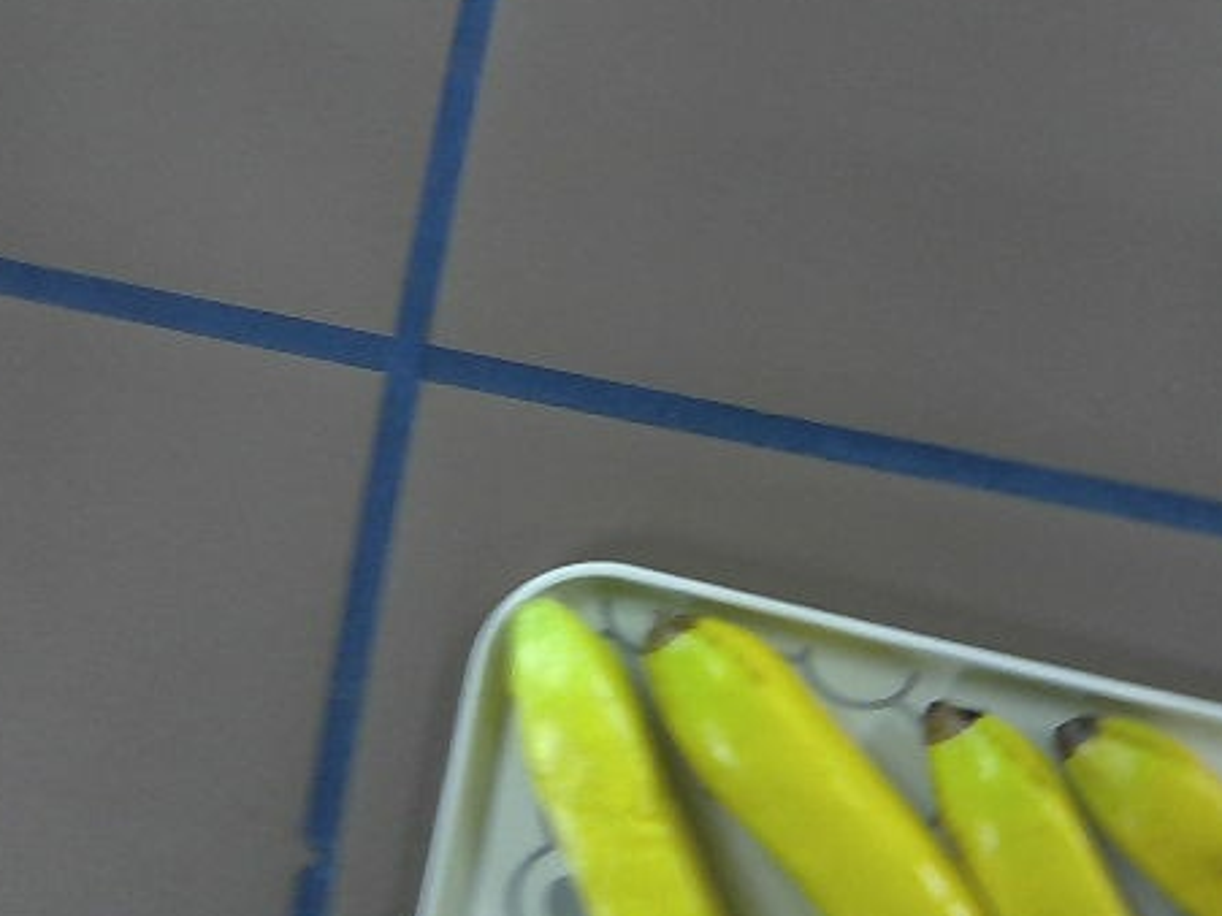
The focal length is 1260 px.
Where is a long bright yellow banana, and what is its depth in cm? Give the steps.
Location: (621, 827)
Edge pixels: (544, 812), (660, 766)
Size in pixels = √((660 - 544)² + (812 - 766)²) = 125 px
True size ≈ 3.0 cm
Distance from the camera = focal length · true size / size in pixels = 1260 · 3.0 / 125 = 30.2 cm
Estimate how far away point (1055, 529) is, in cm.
34.5
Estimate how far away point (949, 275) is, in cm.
35.1
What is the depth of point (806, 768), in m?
0.311
